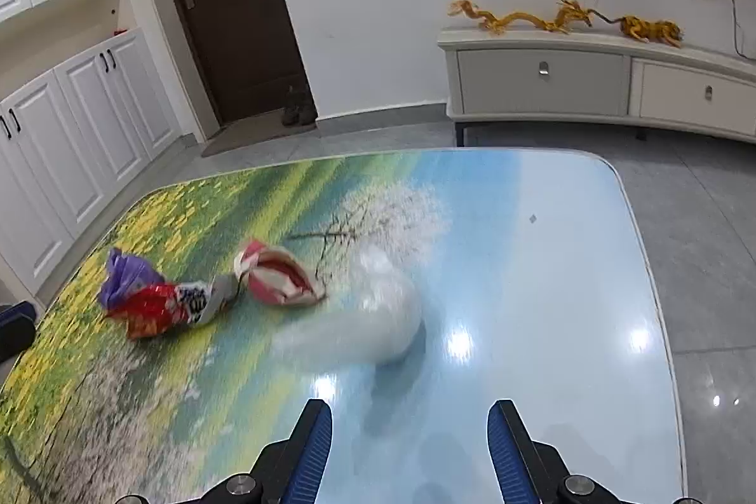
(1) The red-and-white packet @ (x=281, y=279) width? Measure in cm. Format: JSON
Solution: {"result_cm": 3.4}
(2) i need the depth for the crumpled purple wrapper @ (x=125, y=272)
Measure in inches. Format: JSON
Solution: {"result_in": 8.9}
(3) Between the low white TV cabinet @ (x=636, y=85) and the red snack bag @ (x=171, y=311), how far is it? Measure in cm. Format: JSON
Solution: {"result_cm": 141.3}
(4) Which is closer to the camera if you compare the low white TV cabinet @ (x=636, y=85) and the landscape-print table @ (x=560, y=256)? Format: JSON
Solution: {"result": "landscape-print table"}
